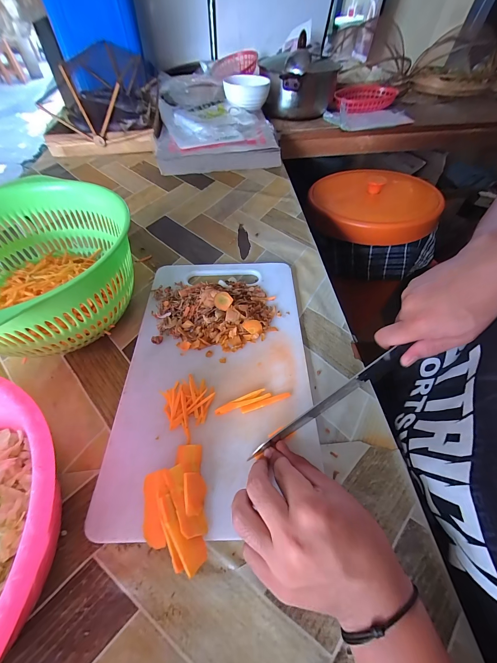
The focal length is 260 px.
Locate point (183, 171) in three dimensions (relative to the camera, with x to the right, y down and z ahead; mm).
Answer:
(-147, -361, 596)

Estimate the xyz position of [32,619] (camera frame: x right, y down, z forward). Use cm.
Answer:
(-15.2, 20.3, 18.6)

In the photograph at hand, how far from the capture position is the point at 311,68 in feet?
2.26

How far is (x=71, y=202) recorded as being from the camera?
333 mm

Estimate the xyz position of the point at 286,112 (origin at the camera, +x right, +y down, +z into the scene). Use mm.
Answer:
(112, -648, 784)

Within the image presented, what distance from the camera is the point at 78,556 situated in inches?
8.11

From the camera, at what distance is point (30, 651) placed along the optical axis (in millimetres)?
177

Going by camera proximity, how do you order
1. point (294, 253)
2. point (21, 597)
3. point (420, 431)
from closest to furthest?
1. point (21, 597)
2. point (420, 431)
3. point (294, 253)

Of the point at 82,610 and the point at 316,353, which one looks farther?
the point at 316,353

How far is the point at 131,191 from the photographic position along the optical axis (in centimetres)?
55.6

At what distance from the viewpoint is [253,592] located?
0.19 meters

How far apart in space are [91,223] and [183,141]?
15.56 inches

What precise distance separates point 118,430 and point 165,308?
0.15m

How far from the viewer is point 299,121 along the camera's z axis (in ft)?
2.57

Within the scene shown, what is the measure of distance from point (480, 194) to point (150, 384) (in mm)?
1671

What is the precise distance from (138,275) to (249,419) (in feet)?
0.90

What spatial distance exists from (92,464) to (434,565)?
29.6 cm

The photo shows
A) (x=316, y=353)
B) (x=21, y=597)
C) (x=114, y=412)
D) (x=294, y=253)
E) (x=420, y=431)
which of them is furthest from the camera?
(x=294, y=253)

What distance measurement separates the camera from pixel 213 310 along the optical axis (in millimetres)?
330

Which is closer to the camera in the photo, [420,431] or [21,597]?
[21,597]

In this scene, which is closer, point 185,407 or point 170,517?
point 170,517

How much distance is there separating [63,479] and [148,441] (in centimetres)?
7.9

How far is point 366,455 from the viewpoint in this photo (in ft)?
0.82
